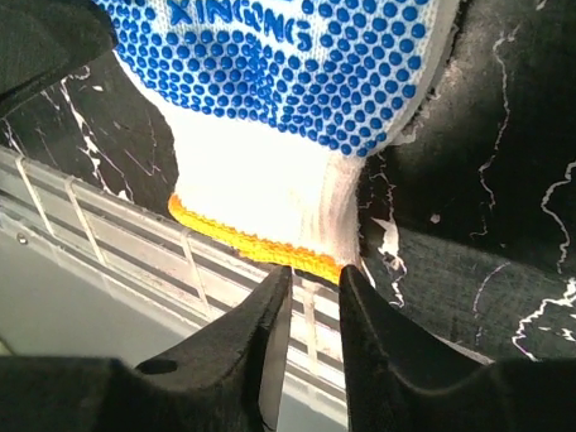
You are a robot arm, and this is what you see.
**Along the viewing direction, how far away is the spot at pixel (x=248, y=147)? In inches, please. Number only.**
6.0

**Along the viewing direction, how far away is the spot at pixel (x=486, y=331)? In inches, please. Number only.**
6.4

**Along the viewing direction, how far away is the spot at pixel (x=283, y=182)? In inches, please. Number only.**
5.9

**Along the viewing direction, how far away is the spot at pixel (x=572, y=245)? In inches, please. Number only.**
4.9

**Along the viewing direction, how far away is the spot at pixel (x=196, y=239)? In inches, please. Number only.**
9.5

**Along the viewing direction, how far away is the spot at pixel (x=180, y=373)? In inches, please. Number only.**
2.8

